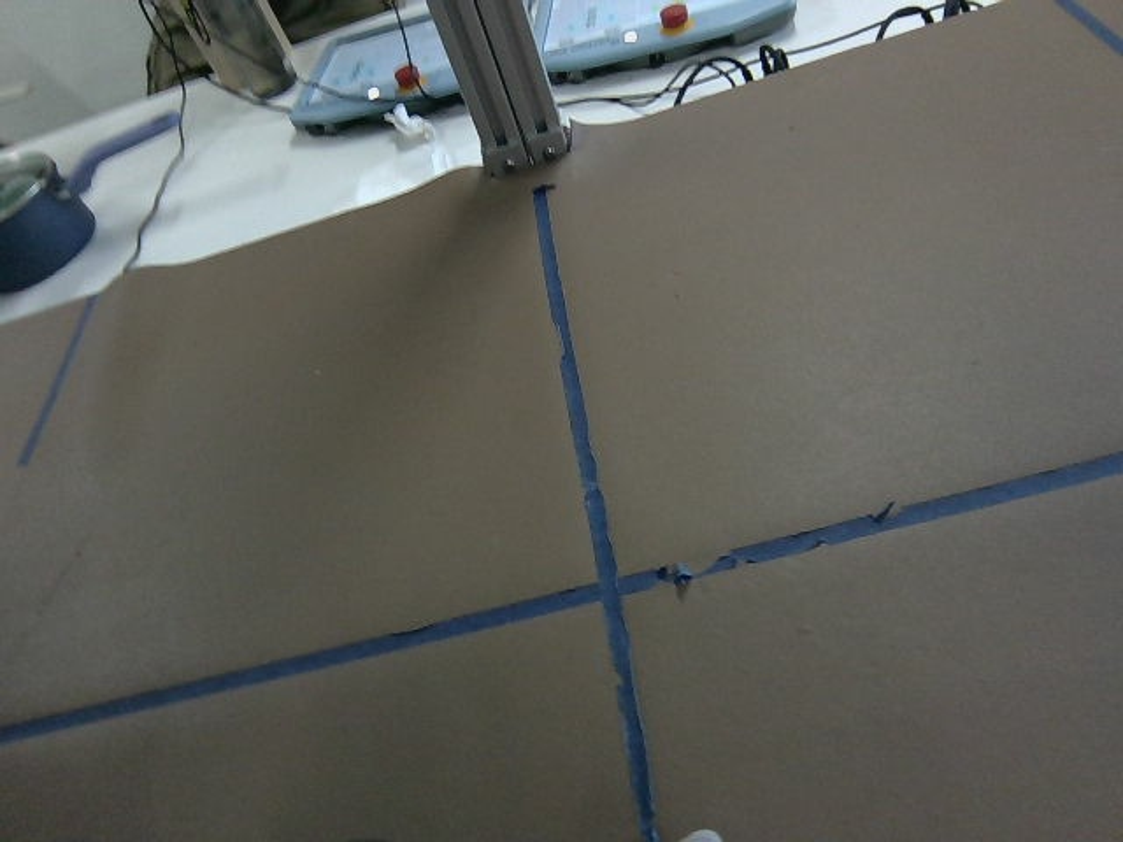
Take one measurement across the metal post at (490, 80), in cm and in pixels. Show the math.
True size: about 6.0 cm
Edge pixels: (461, 91), (540, 63)
Size in the image = sqrt((540 - 461)^2 + (91 - 63)^2) = 84 px
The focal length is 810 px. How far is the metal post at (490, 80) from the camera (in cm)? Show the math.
Depth = focal length * true size / size in the image = 810 * 6.0 / 84 = 57.9 cm
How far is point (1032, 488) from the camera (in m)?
0.36
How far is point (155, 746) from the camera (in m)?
0.40
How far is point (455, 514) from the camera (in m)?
0.44
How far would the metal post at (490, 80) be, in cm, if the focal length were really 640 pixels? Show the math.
Depth = focal length * true size / size in the image = 640 * 6.0 / 84 = 45.7 cm
